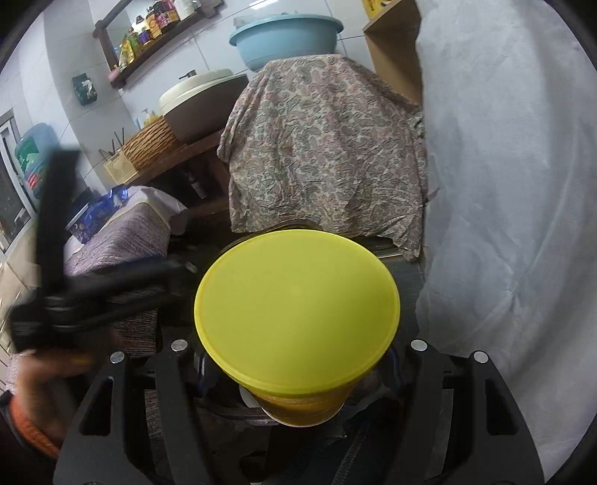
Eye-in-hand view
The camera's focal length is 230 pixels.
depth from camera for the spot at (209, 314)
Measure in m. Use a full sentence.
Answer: In camera coordinates, the spot at (209, 314) has a depth of 0.067 m.
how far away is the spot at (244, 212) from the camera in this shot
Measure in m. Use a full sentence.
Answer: The spot at (244, 212) lies at roughly 0.738 m from the camera.
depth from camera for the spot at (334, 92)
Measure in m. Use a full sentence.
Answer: Relative to the camera, the spot at (334, 92) sits at a depth of 0.466 m.
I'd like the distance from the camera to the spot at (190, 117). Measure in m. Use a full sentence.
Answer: The spot at (190, 117) is at a depth of 0.512 m.
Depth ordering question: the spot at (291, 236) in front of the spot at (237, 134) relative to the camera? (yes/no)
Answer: yes
